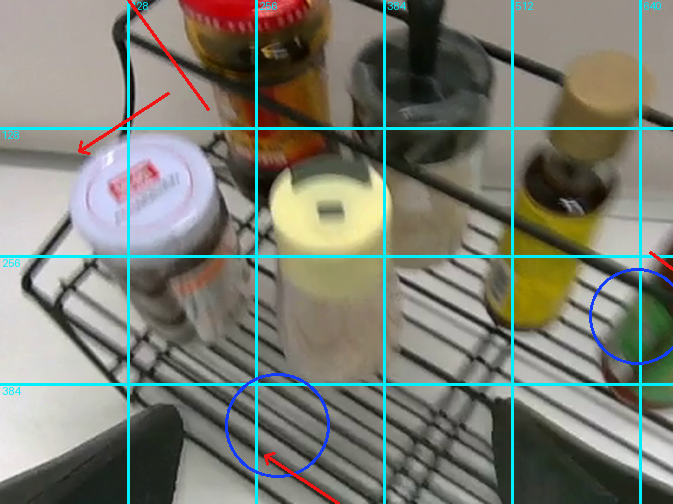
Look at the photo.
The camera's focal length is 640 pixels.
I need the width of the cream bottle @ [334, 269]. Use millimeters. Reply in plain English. Edge to edge, the cream bottle @ [334, 269] spans 46 millimetres.
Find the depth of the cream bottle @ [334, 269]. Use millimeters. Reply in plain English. The estimated depth of the cream bottle @ [334, 269] from the camera is 240 millimetres.
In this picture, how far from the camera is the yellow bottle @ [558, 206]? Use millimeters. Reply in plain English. The camera depth at the yellow bottle @ [558, 206] is 242 millimetres.
